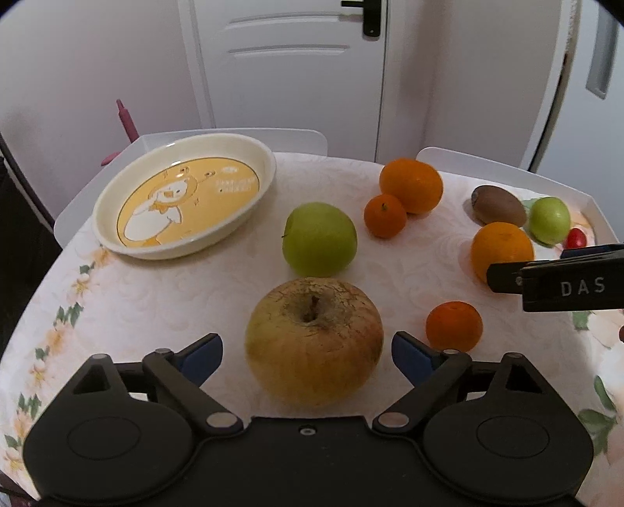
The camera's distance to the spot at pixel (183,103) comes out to 102.9 cm.
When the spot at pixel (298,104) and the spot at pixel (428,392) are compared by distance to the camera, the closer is the spot at pixel (428,392).
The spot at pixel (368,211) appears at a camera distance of 23.7 cm.
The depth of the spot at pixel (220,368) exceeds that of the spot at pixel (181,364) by 7.4 cm.
